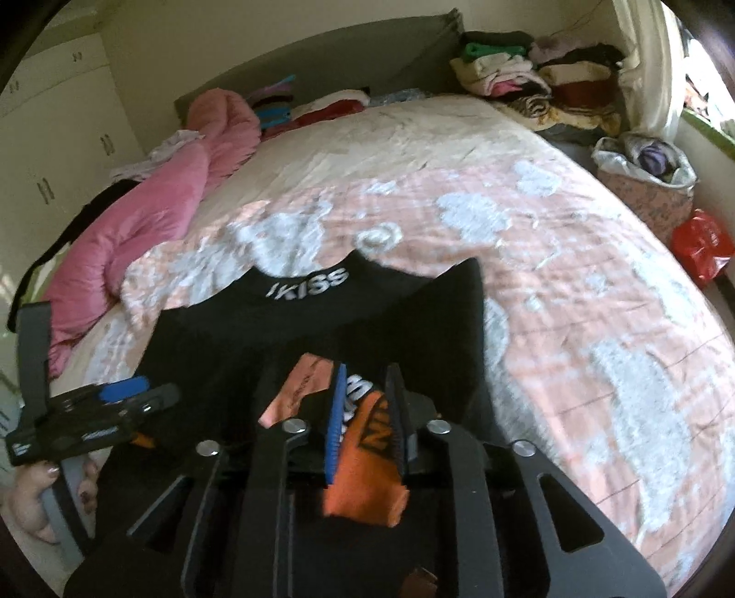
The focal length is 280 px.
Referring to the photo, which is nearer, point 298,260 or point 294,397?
point 294,397

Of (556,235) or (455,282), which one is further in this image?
(556,235)

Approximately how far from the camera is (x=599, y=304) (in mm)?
205

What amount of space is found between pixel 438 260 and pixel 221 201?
699 mm

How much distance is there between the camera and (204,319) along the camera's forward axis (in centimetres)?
30.1

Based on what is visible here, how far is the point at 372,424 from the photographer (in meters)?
0.172

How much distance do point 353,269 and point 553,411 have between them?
0.231 meters

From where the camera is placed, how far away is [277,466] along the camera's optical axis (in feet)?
0.193

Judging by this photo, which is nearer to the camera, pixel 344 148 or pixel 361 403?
pixel 361 403

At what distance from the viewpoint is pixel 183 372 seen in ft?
0.792

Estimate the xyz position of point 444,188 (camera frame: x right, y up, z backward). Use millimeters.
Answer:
(132, 187, -428)

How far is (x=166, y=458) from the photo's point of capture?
178 millimetres

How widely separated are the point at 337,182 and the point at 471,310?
0.452 meters

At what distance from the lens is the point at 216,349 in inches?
10.31

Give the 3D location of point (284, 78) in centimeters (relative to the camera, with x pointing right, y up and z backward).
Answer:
(-49.2, 136.3, -127.6)

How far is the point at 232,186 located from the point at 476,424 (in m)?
0.934

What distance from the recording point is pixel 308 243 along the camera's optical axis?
384mm
